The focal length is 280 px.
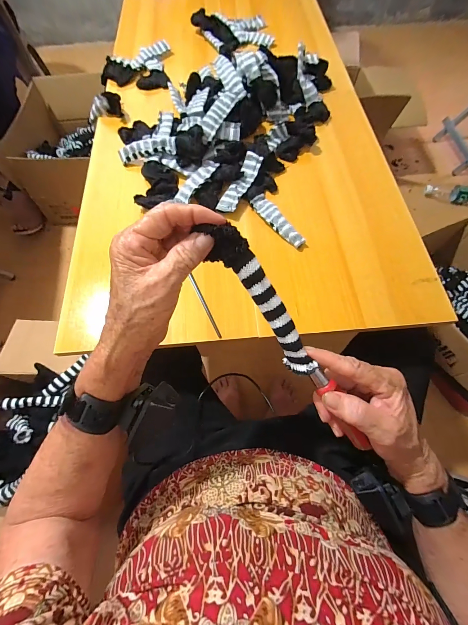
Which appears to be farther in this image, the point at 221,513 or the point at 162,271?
the point at 221,513

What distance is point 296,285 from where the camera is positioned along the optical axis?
0.456 meters

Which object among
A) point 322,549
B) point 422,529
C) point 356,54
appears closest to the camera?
point 322,549

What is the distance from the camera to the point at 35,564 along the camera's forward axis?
0.212 metres

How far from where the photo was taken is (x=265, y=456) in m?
0.352

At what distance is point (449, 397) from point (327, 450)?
2.263 feet

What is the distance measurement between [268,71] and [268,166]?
220 mm

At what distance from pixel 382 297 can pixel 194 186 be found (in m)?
0.371

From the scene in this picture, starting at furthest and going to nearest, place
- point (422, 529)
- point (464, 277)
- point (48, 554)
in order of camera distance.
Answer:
1. point (464, 277)
2. point (422, 529)
3. point (48, 554)

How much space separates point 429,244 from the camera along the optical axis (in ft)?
3.319

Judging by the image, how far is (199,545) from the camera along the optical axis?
9.20 inches

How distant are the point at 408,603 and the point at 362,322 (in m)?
0.298

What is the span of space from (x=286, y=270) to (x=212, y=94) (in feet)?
1.354

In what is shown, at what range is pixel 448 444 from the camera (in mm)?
848

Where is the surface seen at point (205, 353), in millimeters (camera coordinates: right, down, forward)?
(-93, 134, 923)

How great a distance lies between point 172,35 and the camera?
2.624ft

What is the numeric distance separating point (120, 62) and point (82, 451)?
3.002 ft

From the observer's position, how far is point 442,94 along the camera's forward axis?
4.460ft

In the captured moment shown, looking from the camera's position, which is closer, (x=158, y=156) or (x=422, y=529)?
(x=422, y=529)

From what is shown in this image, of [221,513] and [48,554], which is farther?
[221,513]

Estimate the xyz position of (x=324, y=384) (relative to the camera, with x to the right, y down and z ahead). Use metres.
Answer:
(0.084, 0.067, 0.264)

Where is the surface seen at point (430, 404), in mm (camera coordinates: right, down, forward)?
(599, 280, 866)

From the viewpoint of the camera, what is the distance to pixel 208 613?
0.193 meters
